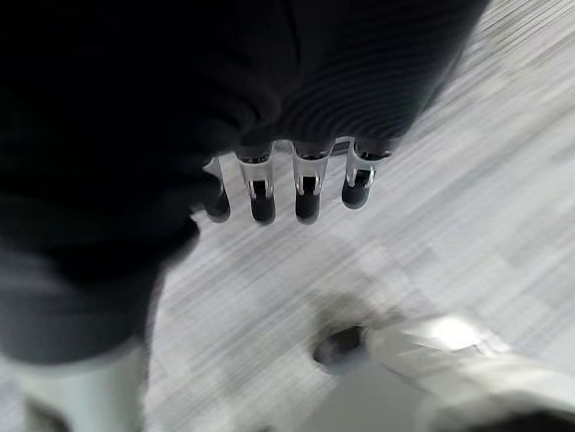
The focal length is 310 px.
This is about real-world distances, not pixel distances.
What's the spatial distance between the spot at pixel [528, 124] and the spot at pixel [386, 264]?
approximately 13.7 inches
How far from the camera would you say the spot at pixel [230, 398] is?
approximately 20.1 inches
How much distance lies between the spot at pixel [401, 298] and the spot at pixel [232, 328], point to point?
approximately 11.4 inches
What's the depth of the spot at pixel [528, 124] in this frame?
approximately 21.9 inches
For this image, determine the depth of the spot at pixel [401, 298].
approximately 20.9 inches
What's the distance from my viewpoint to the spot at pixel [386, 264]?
approximately 21.2 inches
